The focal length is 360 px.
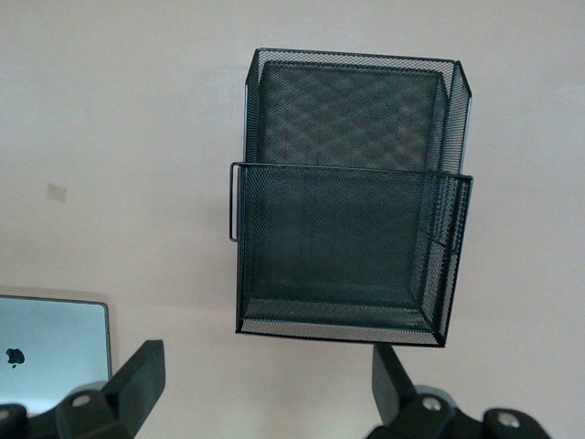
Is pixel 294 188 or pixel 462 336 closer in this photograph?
pixel 294 188

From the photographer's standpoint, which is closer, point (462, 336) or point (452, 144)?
point (452, 144)

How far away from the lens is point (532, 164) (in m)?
0.511

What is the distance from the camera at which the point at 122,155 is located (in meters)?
0.526

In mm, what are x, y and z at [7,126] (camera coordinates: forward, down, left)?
(521, -140, 426)

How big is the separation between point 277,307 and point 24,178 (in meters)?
0.438

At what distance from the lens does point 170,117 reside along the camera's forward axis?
0.512m

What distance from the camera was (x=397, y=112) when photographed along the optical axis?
0.498 m

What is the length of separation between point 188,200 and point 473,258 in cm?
44.5

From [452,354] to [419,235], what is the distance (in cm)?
21.9

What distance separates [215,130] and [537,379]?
0.658 metres

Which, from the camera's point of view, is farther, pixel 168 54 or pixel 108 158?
pixel 108 158

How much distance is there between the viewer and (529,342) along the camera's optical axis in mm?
571

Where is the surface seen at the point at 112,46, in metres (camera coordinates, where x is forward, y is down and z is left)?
(0.493, -0.246, 0.256)

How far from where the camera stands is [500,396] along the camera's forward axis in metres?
0.593

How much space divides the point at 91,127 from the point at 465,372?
70.7 cm

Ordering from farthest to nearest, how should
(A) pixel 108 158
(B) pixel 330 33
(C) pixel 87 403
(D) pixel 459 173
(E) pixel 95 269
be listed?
(E) pixel 95 269 → (A) pixel 108 158 → (B) pixel 330 33 → (D) pixel 459 173 → (C) pixel 87 403

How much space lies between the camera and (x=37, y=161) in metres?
0.531

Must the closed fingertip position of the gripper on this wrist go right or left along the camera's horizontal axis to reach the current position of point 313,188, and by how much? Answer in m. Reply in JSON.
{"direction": "right", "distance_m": 0.038}

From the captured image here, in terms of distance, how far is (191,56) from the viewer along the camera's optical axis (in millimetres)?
493

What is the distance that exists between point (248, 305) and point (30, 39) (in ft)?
1.577

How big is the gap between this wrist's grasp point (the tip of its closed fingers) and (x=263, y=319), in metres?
0.278

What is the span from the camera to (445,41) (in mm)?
479

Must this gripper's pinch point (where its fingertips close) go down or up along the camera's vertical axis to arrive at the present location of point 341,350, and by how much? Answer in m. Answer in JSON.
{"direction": "down", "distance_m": 0.154}

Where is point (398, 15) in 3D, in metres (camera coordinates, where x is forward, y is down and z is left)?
(0.474, -0.278, -0.141)

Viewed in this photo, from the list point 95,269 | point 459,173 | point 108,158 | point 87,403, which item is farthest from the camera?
point 95,269

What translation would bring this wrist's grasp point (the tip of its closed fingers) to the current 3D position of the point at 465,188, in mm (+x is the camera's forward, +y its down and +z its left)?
(212, -94, -193)
